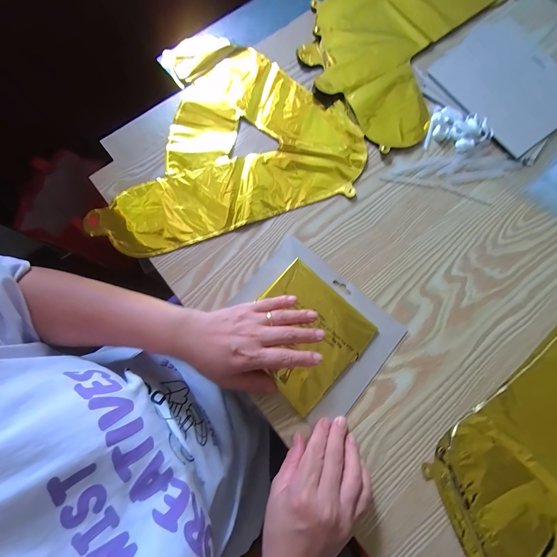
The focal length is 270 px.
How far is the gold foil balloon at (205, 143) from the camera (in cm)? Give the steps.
Edges: (229, 40), (127, 256)
Physical size ≈ 35.4 cm
Size in the image = sqrt((229 - 127)^2 + (256 - 40)^2) = 239 px
Depth = focal length * physical size / size in the image = 270 * 35.4 / 239 = 40.0 cm
